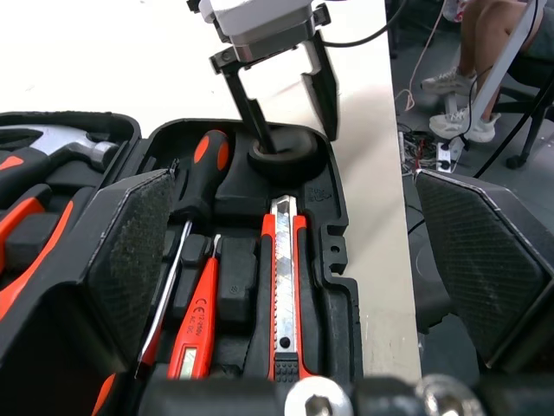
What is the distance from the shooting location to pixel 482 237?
0.069m

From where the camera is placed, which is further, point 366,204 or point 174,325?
point 366,204

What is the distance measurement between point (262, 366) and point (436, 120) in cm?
138.1

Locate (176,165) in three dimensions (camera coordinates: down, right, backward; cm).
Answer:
(-3.2, -7.7, -25.7)

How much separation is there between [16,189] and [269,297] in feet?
0.594

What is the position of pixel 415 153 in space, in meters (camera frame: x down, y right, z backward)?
(-0.207, 0.527, -1.304)

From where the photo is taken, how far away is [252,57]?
200 mm

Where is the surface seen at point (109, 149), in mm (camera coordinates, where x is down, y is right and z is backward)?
(-43, -124, -248)

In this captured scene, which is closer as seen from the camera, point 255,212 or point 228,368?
point 228,368

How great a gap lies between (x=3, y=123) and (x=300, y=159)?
0.235 m

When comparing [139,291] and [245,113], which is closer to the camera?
[139,291]

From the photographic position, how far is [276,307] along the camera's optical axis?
7.03 inches

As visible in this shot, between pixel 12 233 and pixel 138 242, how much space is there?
18.1cm

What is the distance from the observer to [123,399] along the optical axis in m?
0.147

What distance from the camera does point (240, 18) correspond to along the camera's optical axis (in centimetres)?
16.7

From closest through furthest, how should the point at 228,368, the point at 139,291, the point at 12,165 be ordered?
the point at 139,291 → the point at 228,368 → the point at 12,165

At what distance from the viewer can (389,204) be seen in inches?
10.74

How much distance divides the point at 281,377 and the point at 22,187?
20.7cm

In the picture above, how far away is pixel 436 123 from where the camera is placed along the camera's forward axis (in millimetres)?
1316

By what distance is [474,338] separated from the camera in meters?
0.072

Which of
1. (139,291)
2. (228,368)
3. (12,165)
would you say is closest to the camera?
(139,291)

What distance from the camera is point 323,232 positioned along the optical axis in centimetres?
21.1

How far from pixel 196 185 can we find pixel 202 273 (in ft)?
0.204
